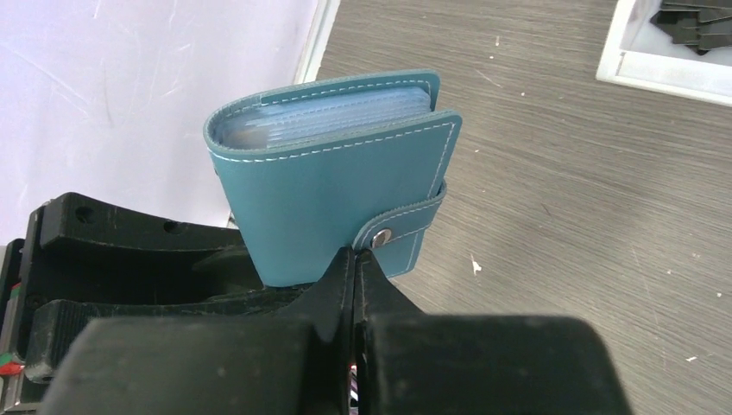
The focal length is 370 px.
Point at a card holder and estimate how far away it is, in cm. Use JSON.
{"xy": [331, 149], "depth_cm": 10.2}
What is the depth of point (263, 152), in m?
0.096
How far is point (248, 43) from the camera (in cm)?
54.7
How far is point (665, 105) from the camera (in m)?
0.318
